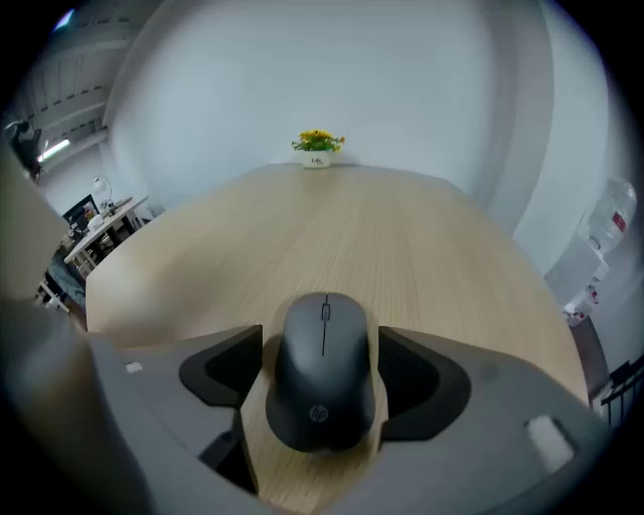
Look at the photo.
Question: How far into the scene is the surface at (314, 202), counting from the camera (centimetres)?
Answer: 32.0 cm

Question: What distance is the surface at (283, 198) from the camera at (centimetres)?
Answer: 35.1 cm

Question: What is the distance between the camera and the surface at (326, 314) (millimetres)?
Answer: 99 mm

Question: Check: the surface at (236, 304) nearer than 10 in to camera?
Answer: yep

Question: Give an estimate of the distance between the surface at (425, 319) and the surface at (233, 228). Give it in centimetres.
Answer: 30.4 cm

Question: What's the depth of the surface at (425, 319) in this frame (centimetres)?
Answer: 11.8 cm

